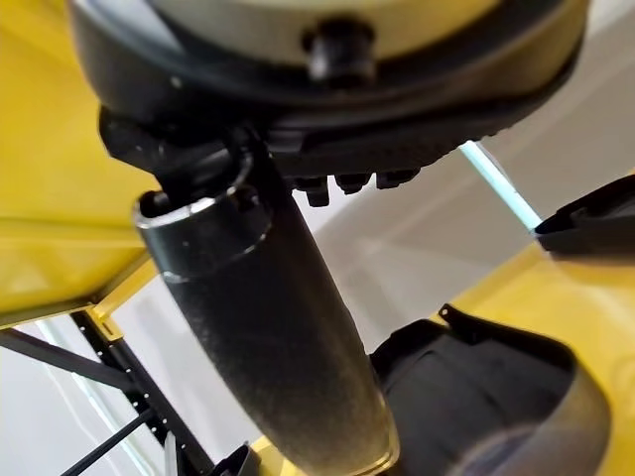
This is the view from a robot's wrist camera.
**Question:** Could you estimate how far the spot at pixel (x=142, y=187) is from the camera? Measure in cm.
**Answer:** About 38.9 cm

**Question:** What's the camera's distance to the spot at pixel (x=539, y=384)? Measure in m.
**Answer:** About 0.180 m

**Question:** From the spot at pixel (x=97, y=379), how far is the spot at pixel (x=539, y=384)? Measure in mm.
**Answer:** About 721 mm

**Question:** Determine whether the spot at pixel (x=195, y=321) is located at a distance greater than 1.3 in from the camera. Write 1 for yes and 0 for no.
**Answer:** 1

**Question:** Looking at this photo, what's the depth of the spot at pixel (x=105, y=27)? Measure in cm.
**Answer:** About 4.4 cm

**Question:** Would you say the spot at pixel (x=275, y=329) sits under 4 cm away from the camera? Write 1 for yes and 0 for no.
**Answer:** 0

